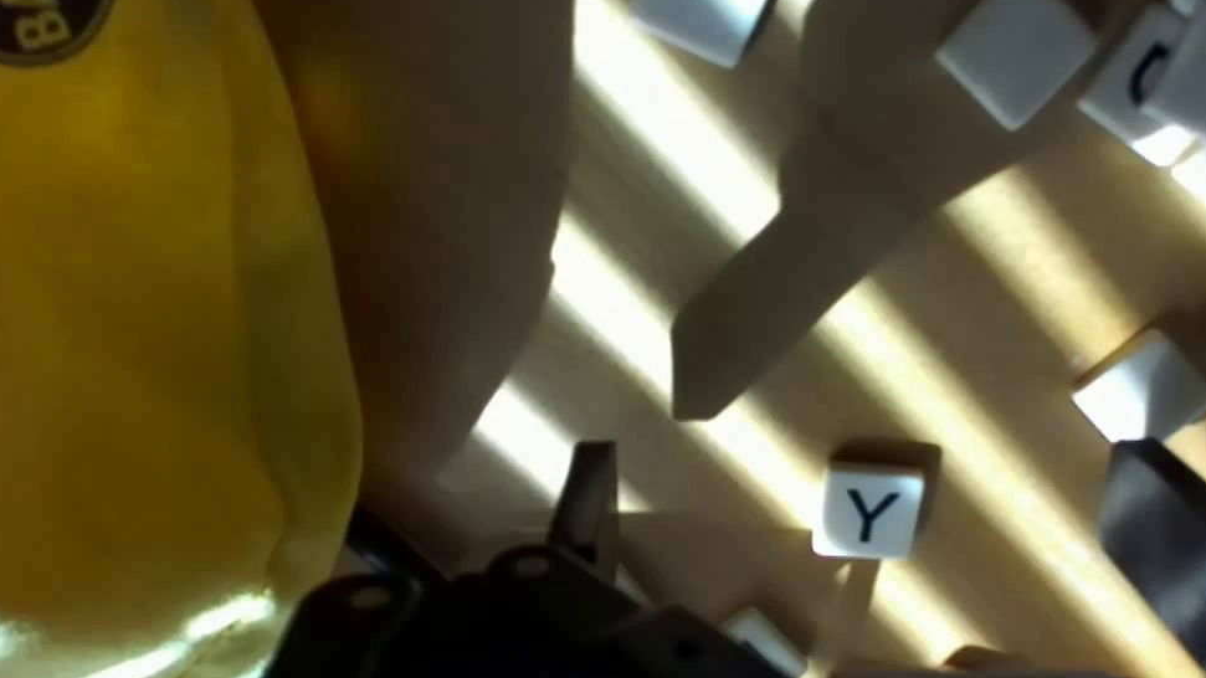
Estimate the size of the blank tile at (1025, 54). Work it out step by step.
Physical span ≈ 1.9 cm
Edges: (976, 5), (1059, 88)
Apparent span = √((1059 - 976)² + (88 - 5)²) = 117 px
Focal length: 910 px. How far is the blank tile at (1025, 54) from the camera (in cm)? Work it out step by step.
Depth = focal length · physical span / apparent span = 910 · 1.9 / 117 = 14.8 cm
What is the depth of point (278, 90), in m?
0.139
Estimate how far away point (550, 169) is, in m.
0.155
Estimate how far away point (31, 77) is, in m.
0.114
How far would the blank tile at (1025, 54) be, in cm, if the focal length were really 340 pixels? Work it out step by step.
Depth = focal length · physical span / apparent span = 340 · 1.9 / 117 = 5.5 cm
